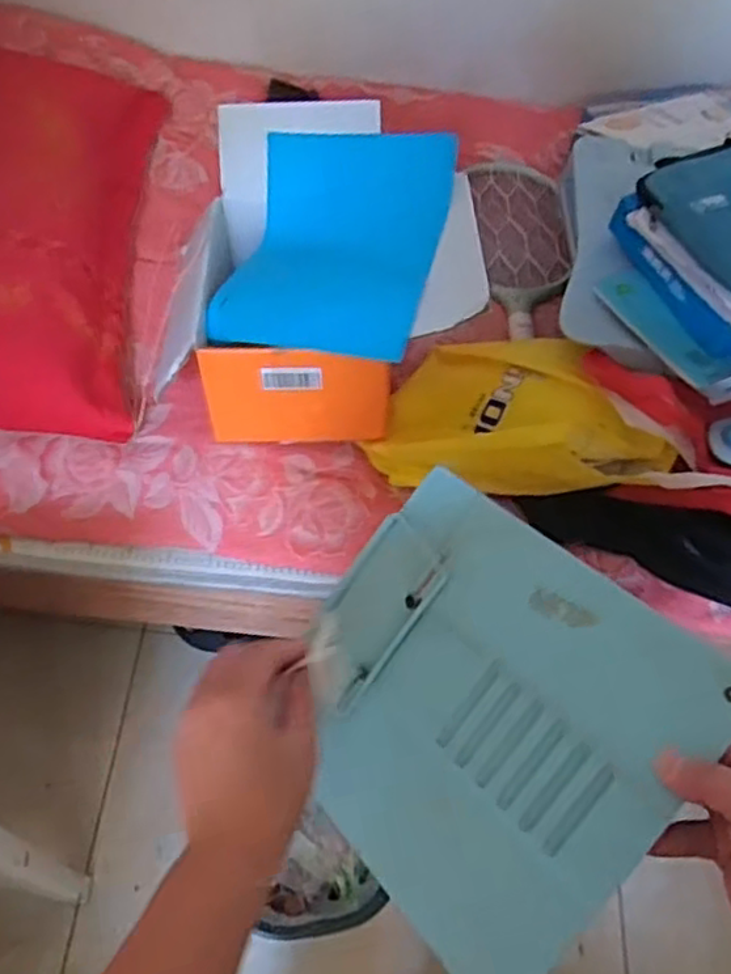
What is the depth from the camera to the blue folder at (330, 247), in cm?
98.7
